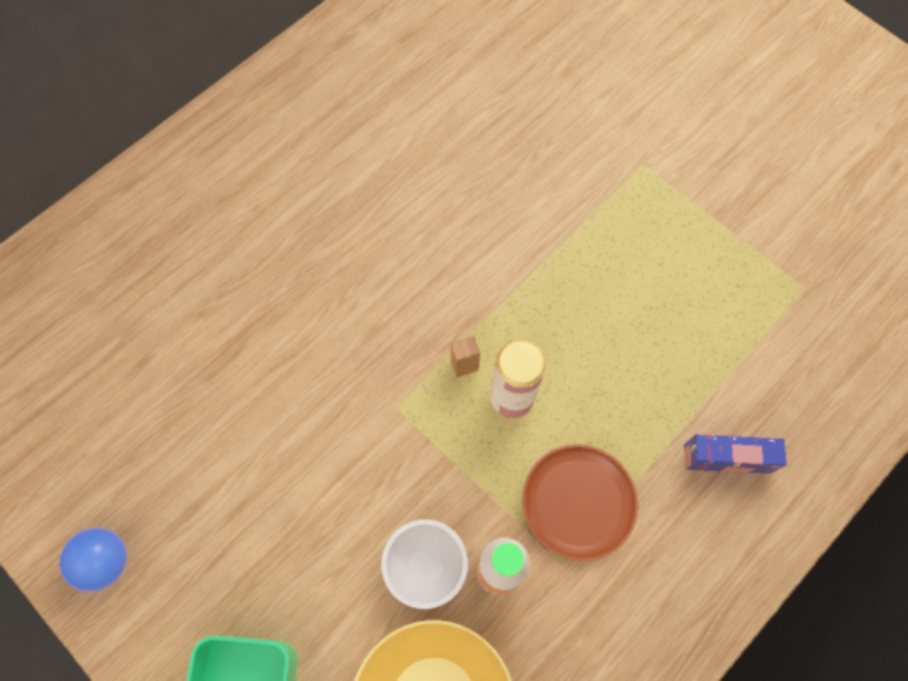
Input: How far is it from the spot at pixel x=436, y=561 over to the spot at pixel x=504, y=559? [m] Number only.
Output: 0.167
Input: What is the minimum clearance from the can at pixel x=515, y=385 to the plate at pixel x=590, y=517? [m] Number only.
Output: 0.053
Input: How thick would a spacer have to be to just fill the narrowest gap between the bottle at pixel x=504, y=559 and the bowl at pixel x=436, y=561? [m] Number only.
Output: 0.011
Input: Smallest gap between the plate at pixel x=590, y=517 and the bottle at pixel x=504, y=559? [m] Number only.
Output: 0.030
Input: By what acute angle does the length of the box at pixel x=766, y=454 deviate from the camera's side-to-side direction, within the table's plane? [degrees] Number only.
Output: 3
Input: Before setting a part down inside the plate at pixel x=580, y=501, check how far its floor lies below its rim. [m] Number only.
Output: 0.010
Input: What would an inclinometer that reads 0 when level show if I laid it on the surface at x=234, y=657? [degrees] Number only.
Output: 0
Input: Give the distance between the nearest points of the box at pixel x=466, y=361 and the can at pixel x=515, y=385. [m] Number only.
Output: 0.026
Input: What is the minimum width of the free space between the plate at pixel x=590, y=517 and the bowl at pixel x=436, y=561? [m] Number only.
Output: 0.080
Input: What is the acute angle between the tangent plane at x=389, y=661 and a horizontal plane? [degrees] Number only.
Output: 54
